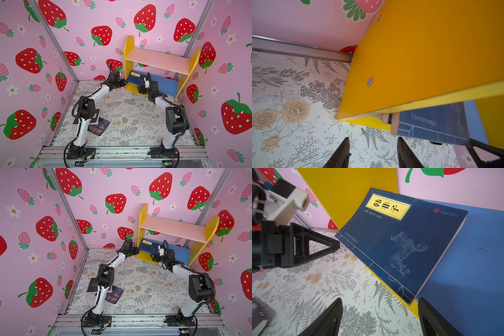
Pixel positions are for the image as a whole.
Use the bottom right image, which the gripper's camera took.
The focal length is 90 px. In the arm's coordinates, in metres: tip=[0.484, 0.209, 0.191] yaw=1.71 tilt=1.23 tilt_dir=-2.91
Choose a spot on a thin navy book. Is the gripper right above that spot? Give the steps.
Thin navy book: pixel (399, 243)
Where the gripper would land: (397, 326)
Gap right in the picture ≈ 0.031 m
Gap up in the picture ≈ 0.070 m
Picture right, in the arm's axes = (cos(yaw), sin(yaw)) = (cos(1.71), sin(1.71)) = (-0.139, 0.990)
Picture up, in the arm's axes = (-sin(yaw), cos(yaw)) = (-0.990, -0.139)
Move = gap right · picture right + gap up · picture up = 0.031 · (-0.139, 0.990) + 0.070 · (-0.990, -0.139) = (-0.074, 0.021) m
Target = tip + move = (0.484, 0.209) + (-0.074, 0.021) = (0.410, 0.230) m
Length of the move = √((-0.074)² + 0.021²) = 0.077 m
Lined up (within 0.02 m)? 0.077 ≥ 0.02, so no
